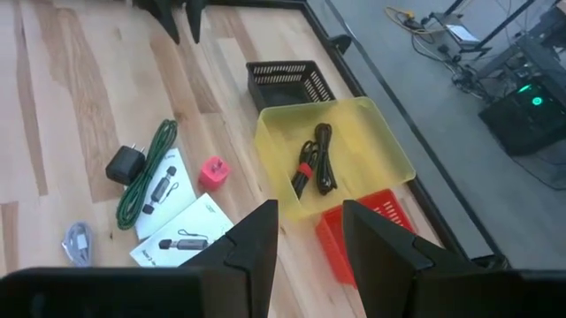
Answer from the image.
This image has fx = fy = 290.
What's the distance from the claw tips to the small black adapter at 125,167?
~33 centimetres
Please say distance from gripper finger tip until the red strap at 303,169.
~37 centimetres
